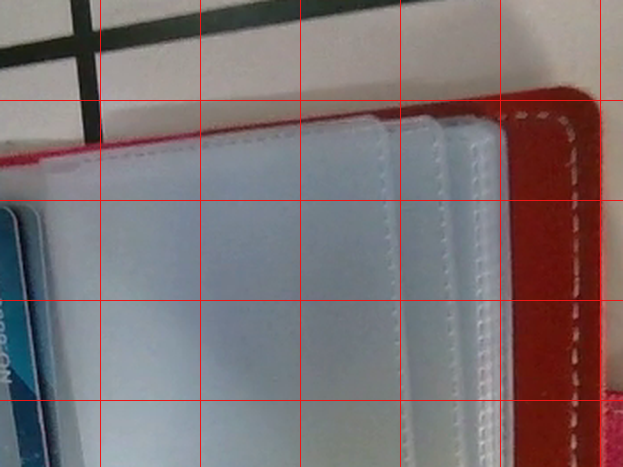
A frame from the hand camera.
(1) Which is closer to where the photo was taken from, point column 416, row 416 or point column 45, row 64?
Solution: Going with point column 416, row 416.
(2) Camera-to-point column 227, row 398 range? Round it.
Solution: Point column 227, row 398 sits about 11 cm away.
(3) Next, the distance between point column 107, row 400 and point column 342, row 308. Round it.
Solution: Estimated: 4 cm.
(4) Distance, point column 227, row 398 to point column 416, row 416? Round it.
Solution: Around 3 cm.
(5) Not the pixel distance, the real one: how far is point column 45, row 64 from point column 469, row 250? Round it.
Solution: approx 8 cm
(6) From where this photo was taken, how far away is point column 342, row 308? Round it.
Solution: It's roughly 10 cm from the lens.
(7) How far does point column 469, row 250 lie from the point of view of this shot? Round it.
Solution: It's about 10 cm away.
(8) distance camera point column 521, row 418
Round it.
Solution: Approximately 10 cm.
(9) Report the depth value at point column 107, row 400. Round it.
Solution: 11 cm.
